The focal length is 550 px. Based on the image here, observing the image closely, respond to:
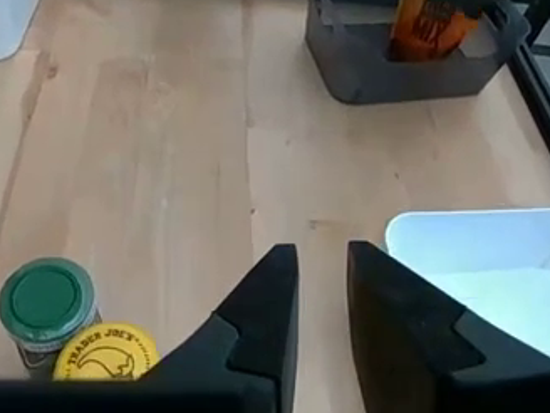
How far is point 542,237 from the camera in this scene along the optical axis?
0.412 metres

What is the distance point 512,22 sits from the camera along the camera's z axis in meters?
0.521

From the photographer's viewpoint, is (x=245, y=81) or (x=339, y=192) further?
(x=245, y=81)

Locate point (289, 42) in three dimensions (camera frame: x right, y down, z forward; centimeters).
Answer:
(1.5, -17.6, 57.5)

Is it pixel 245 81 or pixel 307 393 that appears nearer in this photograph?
pixel 307 393

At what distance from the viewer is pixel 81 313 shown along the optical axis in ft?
0.872

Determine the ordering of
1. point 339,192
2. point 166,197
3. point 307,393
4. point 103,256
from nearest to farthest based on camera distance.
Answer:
point 307,393 → point 103,256 → point 166,197 → point 339,192

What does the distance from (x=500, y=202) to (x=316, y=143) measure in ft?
0.569

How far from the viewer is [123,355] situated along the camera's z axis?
25.7 centimetres

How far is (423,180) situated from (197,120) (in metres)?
0.212

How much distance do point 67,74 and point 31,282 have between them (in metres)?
0.287

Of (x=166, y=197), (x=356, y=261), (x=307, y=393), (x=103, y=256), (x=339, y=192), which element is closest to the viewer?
(x=356, y=261)

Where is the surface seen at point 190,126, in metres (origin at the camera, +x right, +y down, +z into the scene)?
(-0.076, -0.072, 0.485)

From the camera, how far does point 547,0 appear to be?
2.143ft

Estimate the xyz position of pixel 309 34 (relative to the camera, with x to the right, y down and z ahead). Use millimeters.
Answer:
(36, -181, 564)

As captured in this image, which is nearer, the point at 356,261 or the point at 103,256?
the point at 356,261

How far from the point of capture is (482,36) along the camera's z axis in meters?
0.540

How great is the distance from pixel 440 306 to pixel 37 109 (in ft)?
1.523

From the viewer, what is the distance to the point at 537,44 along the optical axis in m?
2.106

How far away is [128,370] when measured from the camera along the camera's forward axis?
9.96 inches

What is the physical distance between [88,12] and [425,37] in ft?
1.126

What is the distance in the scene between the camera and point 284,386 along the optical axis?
6.6cm

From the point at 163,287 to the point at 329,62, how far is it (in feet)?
0.900
